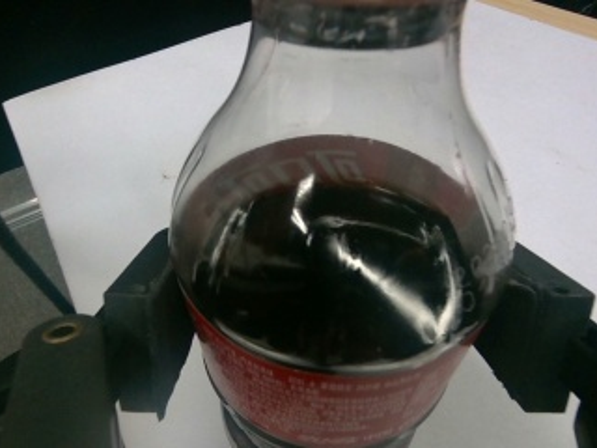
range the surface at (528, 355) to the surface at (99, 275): 22.3 centimeters.
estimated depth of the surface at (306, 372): 6.4 centimeters.
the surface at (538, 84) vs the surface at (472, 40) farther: The surface at (472, 40).
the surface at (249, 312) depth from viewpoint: 6.5 centimeters.
